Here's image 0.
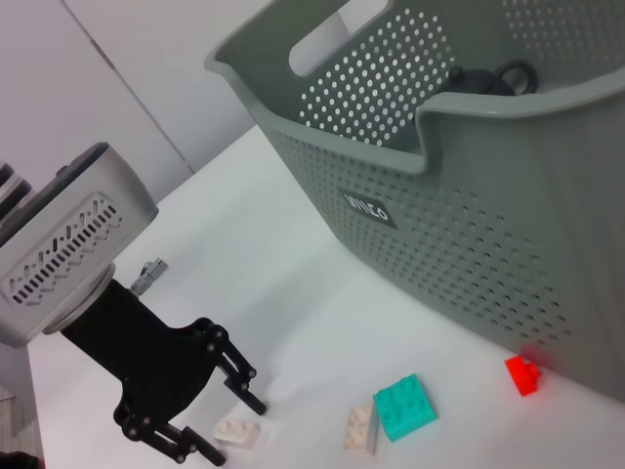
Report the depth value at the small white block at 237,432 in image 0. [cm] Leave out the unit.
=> 42.7
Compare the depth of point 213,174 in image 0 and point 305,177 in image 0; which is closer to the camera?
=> point 305,177 in image 0
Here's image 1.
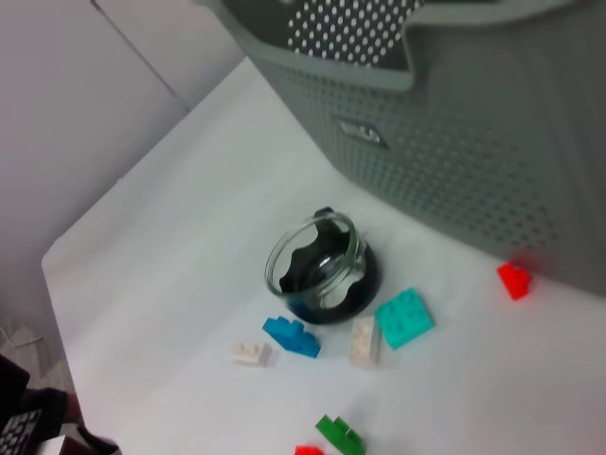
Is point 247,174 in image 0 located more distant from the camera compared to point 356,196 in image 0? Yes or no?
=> Yes
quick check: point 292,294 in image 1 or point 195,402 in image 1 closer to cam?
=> point 292,294 in image 1
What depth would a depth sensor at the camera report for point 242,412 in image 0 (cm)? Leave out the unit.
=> 44.3
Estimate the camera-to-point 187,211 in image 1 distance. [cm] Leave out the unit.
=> 64.9
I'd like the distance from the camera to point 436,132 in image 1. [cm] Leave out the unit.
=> 28.4
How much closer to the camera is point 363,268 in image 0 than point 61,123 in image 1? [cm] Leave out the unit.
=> 30.6
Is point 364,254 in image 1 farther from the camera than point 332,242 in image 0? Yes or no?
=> No
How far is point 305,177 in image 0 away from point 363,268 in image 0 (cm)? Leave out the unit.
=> 10.0
